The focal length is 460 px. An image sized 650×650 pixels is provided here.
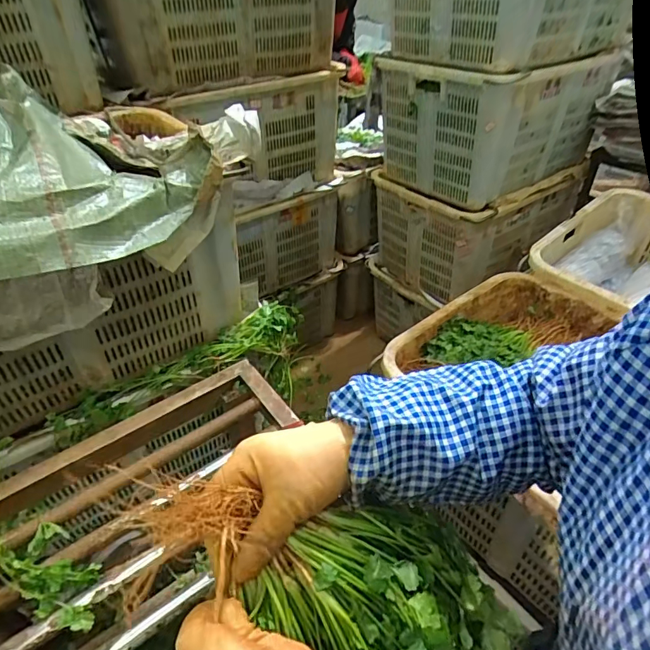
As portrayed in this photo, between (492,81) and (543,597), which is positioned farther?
(492,81)

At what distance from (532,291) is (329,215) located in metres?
0.866

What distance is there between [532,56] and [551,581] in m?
1.199

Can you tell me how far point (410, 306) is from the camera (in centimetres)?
173.2

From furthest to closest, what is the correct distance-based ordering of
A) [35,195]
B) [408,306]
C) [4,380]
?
[408,306]
[4,380]
[35,195]

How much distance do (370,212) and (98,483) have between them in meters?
1.532

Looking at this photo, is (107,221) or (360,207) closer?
(107,221)

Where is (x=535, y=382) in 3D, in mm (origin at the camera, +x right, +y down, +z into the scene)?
(170, 46, 372)

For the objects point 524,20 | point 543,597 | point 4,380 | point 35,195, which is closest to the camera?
point 35,195

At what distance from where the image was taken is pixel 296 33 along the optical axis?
4.406 feet

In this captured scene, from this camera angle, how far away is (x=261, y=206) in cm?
145.2

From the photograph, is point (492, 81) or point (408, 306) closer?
point (492, 81)

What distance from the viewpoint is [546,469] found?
1.228 ft

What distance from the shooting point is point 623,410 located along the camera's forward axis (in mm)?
259

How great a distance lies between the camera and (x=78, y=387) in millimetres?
778

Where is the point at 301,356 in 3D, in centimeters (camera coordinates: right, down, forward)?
(-9.6, 13.0, 191.2)

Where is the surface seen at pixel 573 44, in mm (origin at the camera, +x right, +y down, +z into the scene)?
(668, -754, 1236)

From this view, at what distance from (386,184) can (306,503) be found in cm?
147.4

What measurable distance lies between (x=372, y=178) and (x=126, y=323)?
3.797ft

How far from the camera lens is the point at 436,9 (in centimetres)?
119.9

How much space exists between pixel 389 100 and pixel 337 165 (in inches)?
13.91

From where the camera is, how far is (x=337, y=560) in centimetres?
33.1

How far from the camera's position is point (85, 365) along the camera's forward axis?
765mm
